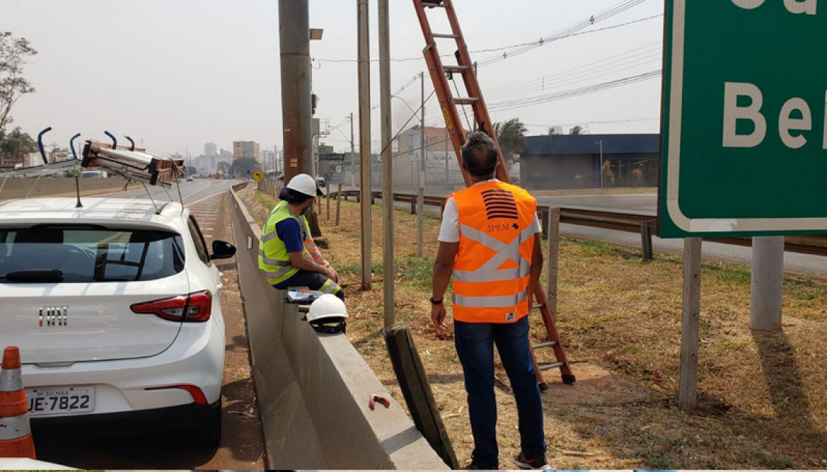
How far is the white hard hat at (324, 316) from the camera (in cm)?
521.5
